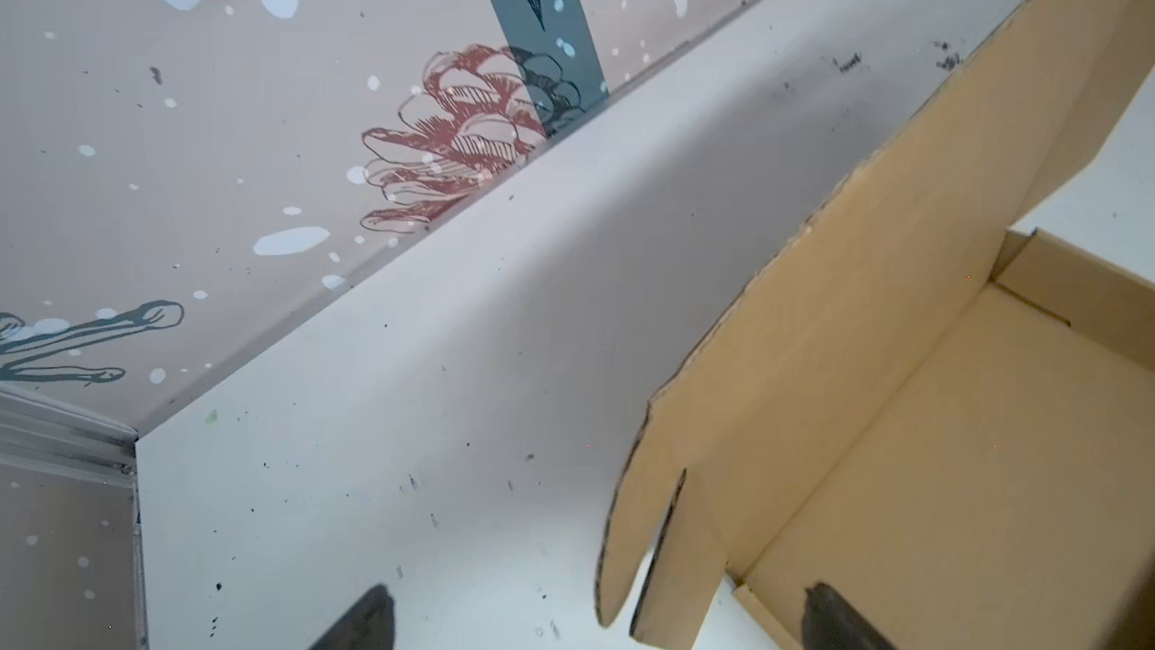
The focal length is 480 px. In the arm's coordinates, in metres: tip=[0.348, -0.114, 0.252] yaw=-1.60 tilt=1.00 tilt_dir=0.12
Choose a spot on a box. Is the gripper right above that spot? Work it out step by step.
Box: at (958, 427)
Going straight down, the gripper lands at: (682, 618)
Error right in the image ~ 0.185 m
Error up in the image ~ 0.100 m
Image right, in the arm's axes = (cos(yaw), sin(yaw)) = (cos(-1.60), sin(-1.60)) = (-0.029, -1.000)
Image up, in the arm's axes = (-sin(yaw), cos(yaw)) = (1.000, -0.029)
Move = error right * image right + error up * image up = 0.185 * (-0.029, -1.000) + 0.100 * (1.000, -0.029) = (0.095, -0.188) m
Target = tip + move = (0.348, -0.114) + (0.095, -0.188) = (0.443, -0.302) m
Length of the move = sqrt(0.095**2 + (-0.188)**2) = 0.211 m
Lined up (within 0.02 m)? 0.211 >= 0.02, so no
